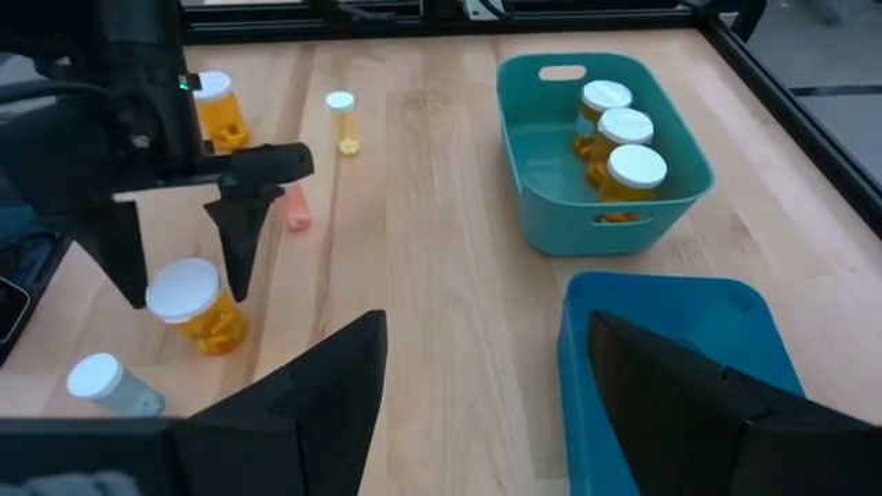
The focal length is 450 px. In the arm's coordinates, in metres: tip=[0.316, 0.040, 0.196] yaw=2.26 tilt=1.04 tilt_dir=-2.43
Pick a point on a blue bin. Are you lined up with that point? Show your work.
Blue bin: at (703, 320)
Where the gripper would land if it went straight down: (468, 493)
Gap right in the image ≈ 0.170 m
Gap up in the image ≈ 0.105 m
Image right, in the arm's axes = (cos(yaw), sin(yaw)) = (cos(2.26), sin(2.26)) = (-0.636, 0.772)
Image up, in the arm's axes = (-sin(yaw), cos(yaw)) = (-0.772, -0.636)
Move = gap right × image right + gap up × image up = 0.170 × (-0.636, 0.772) + 0.105 × (-0.772, -0.636) = (-0.189, 0.064) m
New position = tip + move = (0.316, 0.040) + (-0.189, 0.064) = (0.127, 0.104) m
Distance to move = √((-0.189)² + 0.064²) = 0.200 m
Lined up (within 0.02 m)? 0.200 ≥ 0.02, so no
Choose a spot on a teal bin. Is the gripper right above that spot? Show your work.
Teal bin: at (551, 159)
Where the gripper would land if it went straight down: (468, 493)
Gap right in the image ≈ 0.094 m
Gap up in the image ≈ 0.304 m
Image right, in the arm's axes = (cos(yaw), sin(yaw)) = (cos(2.26), sin(2.26)) = (-0.636, 0.772)
Image up, in the arm's axes = (-sin(yaw), cos(yaw)) = (-0.772, -0.636)
Move = gap right × image right + gap up × image up = 0.094 × (-0.636, 0.772) + 0.304 × (-0.772, -0.636) = (-0.294, -0.121) m
New position = tip + move = (0.316, 0.040) + (-0.294, -0.121) = (0.022, -0.081) m
Distance to move = √((-0.294)² + (-0.121)²) = 0.318 m
Lined up (within 0.02 m)? 0.318 ≥ 0.02, so no
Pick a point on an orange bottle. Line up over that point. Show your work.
Orange bottle: at (200, 306)
Where the gripper would land if it went straight down: (468, 493)
Gap right in the image ≈ -0.166 m
Gap up in the image ≈ 0.090 m
Image right, in the arm's axes = (cos(yaw), sin(yaw)) = (cos(2.26), sin(2.26)) = (-0.636, 0.772)
Image up, in the arm's axes = (-sin(yaw), cos(yaw)) = (-0.772, -0.636)
Move = gap right × image right + gap up × image up = -0.166 × (-0.636, 0.772) + 0.090 × (-0.772, -0.636) = (0.036, -0.185) m
New position = tip + move = (0.316, 0.040) + (0.036, -0.185) = (0.352, -0.145) m
Distance to move = √(0.036² + (-0.185)²) = 0.188 m
Already lined up (within 0.02 m)? 0.188 ≥ 0.02, so no
